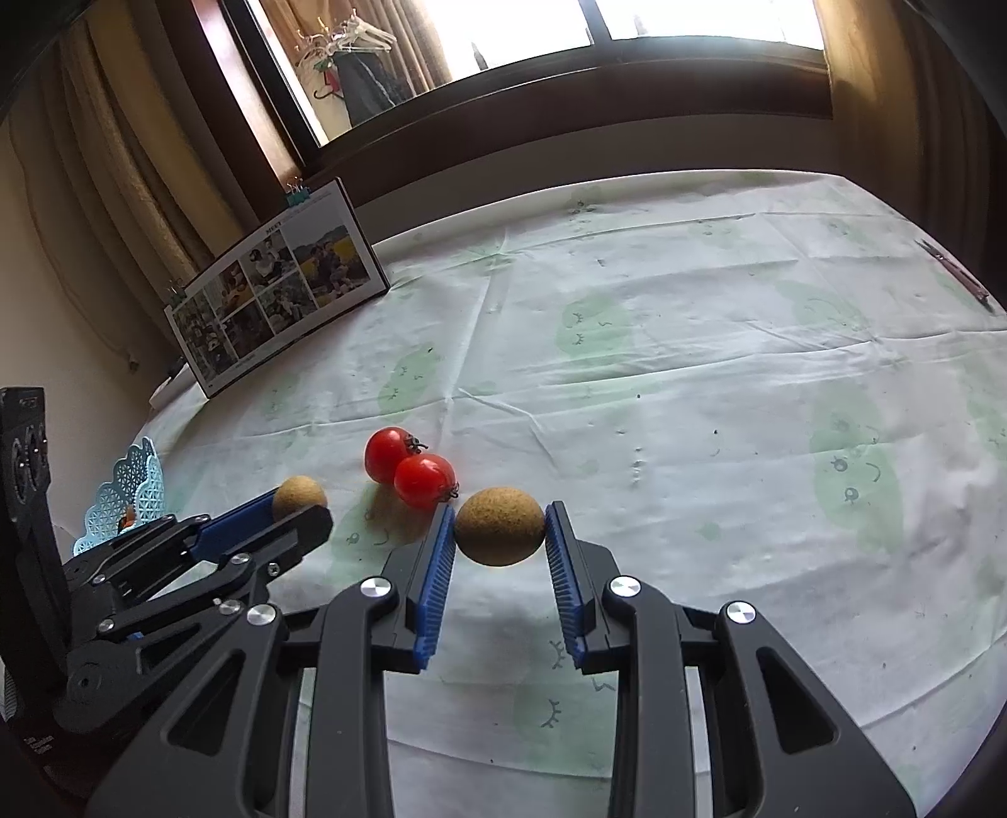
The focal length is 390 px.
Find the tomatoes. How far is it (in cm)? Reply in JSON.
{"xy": [386, 453], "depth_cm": 18.5}
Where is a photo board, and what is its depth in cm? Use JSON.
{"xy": [277, 302], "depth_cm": 37.8}
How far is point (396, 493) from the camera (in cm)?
19.2
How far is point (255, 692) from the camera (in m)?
0.043
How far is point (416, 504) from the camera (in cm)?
16.9
